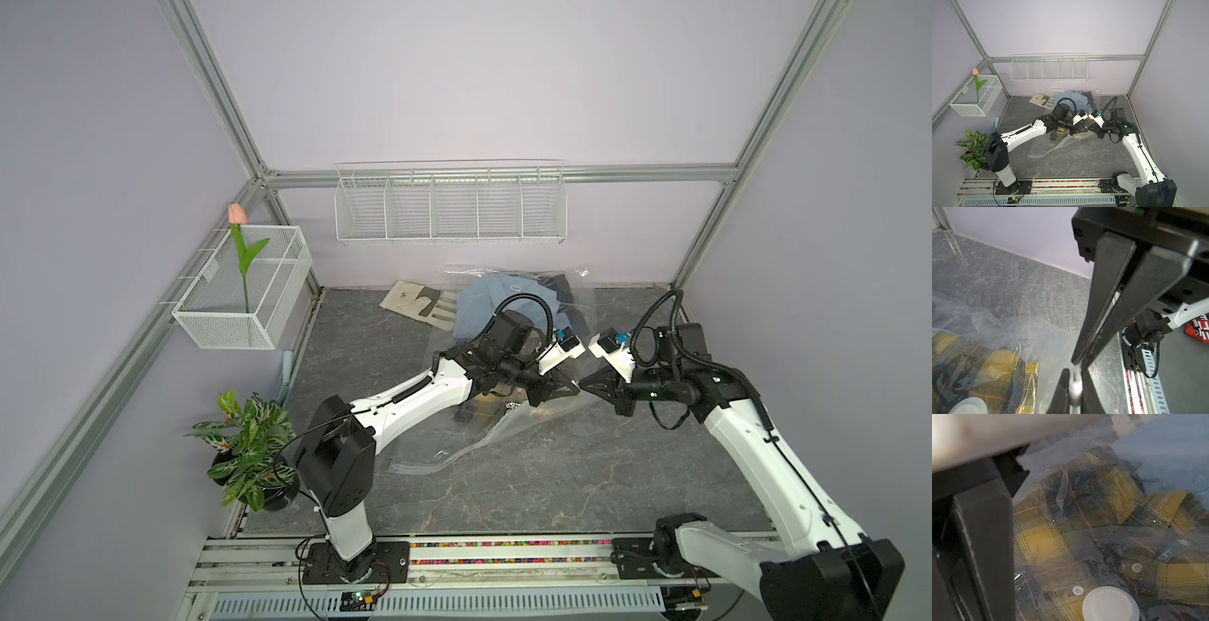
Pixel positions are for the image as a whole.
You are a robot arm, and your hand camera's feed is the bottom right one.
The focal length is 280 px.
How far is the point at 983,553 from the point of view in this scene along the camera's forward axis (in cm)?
9.4

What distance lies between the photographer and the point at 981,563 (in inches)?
3.68

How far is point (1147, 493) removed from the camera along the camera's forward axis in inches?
16.62

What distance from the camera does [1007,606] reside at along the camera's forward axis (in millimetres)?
99
